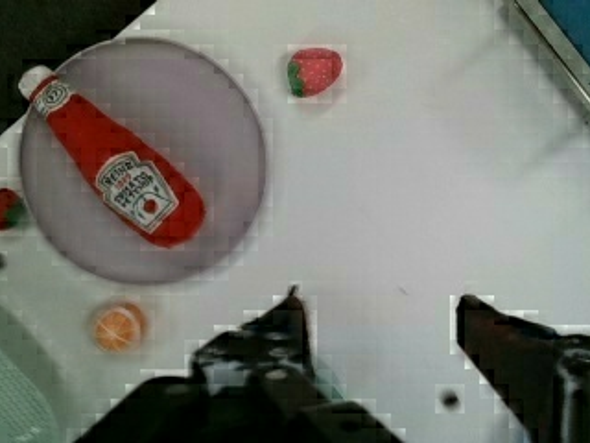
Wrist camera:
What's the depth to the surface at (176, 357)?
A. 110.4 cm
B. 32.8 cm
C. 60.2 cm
C. 60.2 cm
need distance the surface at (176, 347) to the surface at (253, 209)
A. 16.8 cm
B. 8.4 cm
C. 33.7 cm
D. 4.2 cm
A. 16.8 cm
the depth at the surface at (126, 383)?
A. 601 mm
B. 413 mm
A. 601 mm
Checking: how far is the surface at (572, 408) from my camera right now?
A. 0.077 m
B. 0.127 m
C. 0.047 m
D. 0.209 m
B. 0.127 m
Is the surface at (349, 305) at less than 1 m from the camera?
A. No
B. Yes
B. Yes
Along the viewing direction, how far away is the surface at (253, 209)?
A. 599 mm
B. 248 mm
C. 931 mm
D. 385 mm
A. 599 mm
